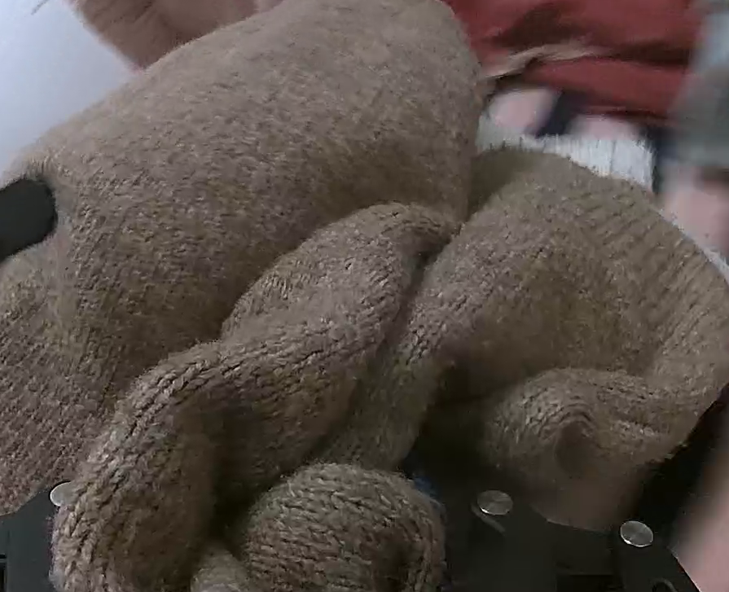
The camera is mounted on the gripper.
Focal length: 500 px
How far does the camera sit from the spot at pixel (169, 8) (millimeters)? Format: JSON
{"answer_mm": 485}
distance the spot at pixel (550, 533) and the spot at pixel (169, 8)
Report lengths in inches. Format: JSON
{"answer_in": 24.1}
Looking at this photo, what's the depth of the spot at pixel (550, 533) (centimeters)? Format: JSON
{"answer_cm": 7.3}
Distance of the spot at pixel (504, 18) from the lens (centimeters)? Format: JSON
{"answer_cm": 30.1}
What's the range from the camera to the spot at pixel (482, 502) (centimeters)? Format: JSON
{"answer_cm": 8.2}
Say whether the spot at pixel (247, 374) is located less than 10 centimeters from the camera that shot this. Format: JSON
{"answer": true}
